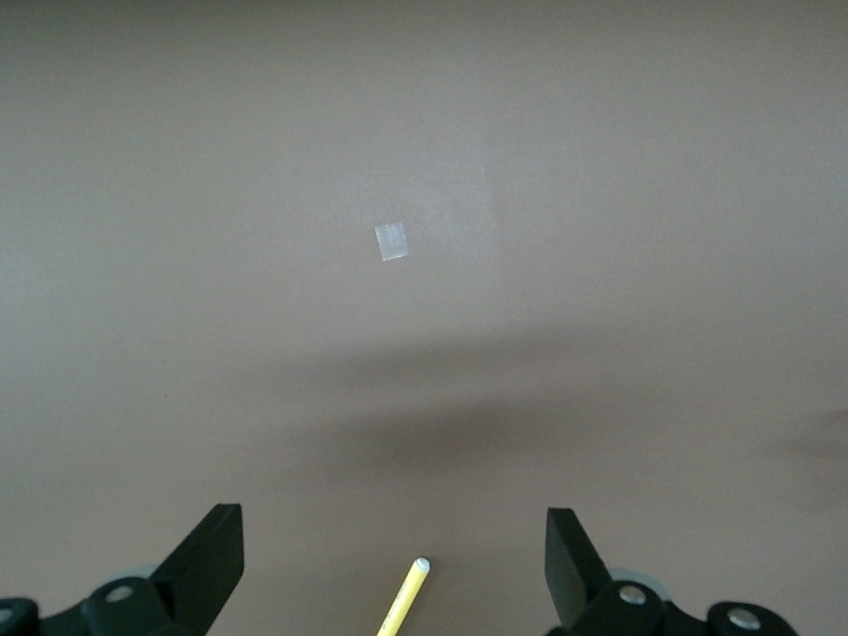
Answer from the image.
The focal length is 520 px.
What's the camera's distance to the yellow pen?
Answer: 47.9 centimetres
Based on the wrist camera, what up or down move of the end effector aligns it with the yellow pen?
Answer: Down: 19.6 centimetres
